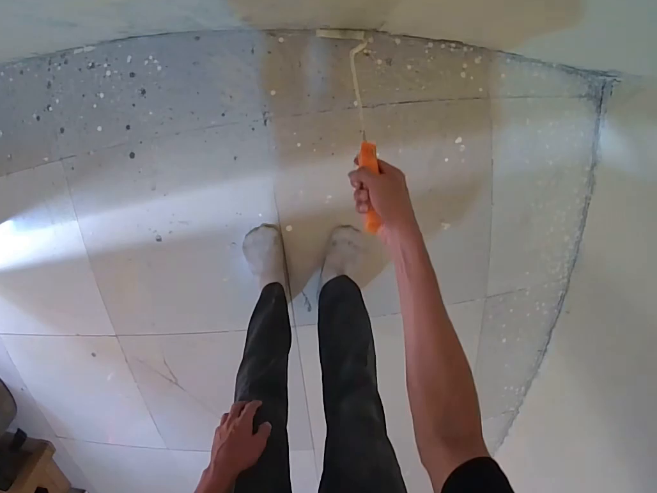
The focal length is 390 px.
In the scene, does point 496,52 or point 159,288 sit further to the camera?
point 159,288

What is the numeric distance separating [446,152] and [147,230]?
0.85 m

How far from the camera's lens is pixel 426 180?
3.356 feet

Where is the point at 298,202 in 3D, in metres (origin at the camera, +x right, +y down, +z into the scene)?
(-0.078, -0.114, 1.015)

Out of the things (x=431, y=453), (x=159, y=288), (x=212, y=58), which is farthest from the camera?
(x=159, y=288)

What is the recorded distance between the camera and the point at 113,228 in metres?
1.00

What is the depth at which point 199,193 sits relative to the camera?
98.5cm

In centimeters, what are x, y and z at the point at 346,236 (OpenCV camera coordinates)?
(4.9, -2.7, 104.6)

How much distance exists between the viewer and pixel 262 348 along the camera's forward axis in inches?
32.60

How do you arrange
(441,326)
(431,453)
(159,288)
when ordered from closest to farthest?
(431,453)
(441,326)
(159,288)

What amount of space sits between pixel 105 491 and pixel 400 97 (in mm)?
2163

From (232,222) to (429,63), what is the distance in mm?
664

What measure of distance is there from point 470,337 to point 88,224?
1.27m

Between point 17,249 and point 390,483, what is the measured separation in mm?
1283

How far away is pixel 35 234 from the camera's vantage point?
1000mm

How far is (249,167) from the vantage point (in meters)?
0.97

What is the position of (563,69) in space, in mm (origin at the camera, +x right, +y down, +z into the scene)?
(718, -501, 925)

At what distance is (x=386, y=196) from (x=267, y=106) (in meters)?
0.55

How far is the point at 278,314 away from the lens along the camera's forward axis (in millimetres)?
953

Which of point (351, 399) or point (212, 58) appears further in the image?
point (212, 58)

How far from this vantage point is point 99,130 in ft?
2.93

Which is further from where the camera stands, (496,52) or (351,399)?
(496,52)

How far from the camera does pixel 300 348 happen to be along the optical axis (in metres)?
0.97
